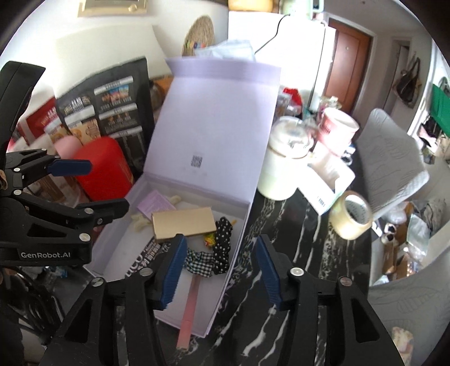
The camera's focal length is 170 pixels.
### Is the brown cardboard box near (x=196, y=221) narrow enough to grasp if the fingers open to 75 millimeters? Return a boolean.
true

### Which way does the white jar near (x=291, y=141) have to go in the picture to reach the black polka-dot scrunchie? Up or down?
down

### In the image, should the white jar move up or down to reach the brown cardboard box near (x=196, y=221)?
down

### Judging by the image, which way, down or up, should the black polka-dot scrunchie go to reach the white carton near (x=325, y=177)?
up

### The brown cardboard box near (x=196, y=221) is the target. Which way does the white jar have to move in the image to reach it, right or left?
left

